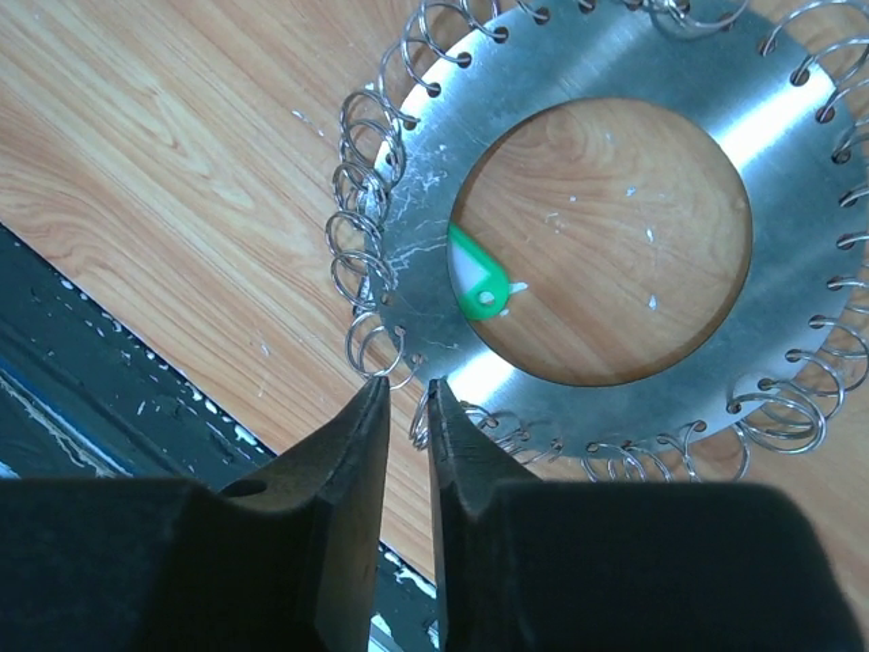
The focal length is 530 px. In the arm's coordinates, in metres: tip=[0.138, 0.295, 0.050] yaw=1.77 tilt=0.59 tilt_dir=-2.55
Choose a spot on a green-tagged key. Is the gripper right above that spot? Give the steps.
Green-tagged key: pixel (481, 279)
Going straight down, the gripper lands at: (436, 347)
Error right in the image ≈ 0.014 m
Error up in the image ≈ 0.026 m
Image right, in the arm's axes = (cos(yaw), sin(yaw)) = (cos(1.77), sin(1.77)) = (-0.198, 0.980)
Image up, in the arm's axes = (-sin(yaw), cos(yaw)) = (-0.980, -0.198)
Move = error right * image right + error up * image up = 0.014 * (-0.198, 0.980) + 0.026 * (-0.980, -0.198) = (-0.028, 0.009) m
New position = tip + move = (0.138, 0.295) + (-0.028, 0.009) = (0.110, 0.304) m
Length of the move = sqrt((-0.028)^2 + 0.009^2) = 0.029 m
Lined up (within 0.02 m)? 0.029 >= 0.02, so no
